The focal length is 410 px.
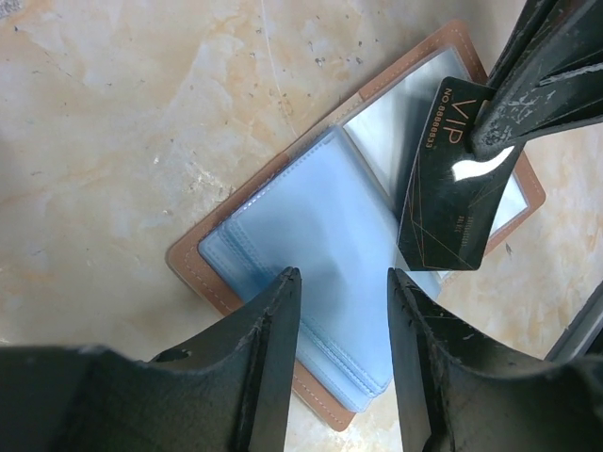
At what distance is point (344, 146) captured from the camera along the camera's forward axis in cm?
16.5

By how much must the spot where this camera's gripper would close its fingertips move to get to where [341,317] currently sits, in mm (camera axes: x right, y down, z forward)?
(1, 18, 15)

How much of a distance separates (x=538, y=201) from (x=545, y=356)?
0.104 m

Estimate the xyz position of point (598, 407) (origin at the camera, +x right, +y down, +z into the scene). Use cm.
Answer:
(2.3, 1.4, 3.0)

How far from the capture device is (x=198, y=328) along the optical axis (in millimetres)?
146

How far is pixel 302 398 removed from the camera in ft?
0.537

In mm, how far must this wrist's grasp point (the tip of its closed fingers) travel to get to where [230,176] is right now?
55

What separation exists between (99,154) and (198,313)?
0.197 ft

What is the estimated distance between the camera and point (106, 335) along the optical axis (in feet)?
0.435

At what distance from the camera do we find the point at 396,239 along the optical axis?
0.578 ft

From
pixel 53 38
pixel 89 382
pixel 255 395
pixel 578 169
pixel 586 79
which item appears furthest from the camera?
pixel 578 169

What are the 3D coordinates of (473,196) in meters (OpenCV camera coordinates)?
(0.077, -0.013, 0.175)

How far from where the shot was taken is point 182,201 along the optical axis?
143 mm

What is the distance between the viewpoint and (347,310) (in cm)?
16.4

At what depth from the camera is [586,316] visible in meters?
0.277

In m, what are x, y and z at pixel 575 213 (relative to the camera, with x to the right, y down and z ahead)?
(0.194, -0.009, 0.269)

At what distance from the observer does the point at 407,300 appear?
107 mm

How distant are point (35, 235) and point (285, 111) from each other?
9.2 centimetres

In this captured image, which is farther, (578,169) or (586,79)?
(578,169)

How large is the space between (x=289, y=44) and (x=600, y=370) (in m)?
0.158

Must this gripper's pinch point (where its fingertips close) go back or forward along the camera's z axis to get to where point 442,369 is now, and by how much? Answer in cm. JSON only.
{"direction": "back", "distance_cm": 8.4}

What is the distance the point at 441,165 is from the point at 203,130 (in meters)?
0.097

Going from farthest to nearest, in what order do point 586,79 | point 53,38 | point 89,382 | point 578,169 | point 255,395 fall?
point 578,169 > point 586,79 > point 53,38 > point 255,395 > point 89,382

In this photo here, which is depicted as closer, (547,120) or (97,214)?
(97,214)

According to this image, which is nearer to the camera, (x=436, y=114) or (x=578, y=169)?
(x=436, y=114)

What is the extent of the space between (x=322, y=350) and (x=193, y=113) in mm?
101

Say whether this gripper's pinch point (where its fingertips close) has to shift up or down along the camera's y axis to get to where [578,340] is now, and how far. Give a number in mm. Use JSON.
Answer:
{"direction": "down", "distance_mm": 61}
